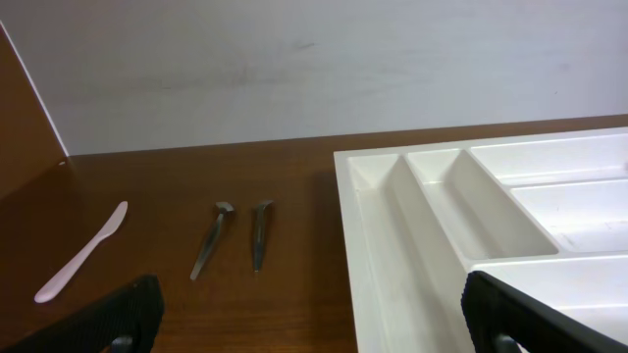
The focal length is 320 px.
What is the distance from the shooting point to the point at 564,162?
43.1 cm

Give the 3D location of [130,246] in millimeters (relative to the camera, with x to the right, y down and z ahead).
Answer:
(-225, 85, 386)

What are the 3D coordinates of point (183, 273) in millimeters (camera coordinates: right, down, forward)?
(-141, 103, 340)

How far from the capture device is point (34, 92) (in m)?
0.60

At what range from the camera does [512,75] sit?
0.57 m

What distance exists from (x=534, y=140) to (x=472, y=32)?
0.761 ft

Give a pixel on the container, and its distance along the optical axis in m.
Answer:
[365, 245], 0.284 m

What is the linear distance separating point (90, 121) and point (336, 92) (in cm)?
48.9

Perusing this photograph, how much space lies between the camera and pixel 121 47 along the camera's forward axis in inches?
22.26

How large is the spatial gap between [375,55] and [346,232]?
0.38 metres

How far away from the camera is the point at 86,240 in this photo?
0.40m

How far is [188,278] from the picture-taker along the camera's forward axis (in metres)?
0.33

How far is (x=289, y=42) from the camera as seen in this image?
0.56 meters

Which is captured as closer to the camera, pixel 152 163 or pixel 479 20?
pixel 479 20

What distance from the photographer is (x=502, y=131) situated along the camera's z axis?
58.4 centimetres

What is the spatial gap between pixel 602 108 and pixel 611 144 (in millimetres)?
246

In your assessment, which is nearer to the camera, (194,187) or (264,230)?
(264,230)

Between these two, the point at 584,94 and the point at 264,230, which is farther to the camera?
the point at 584,94
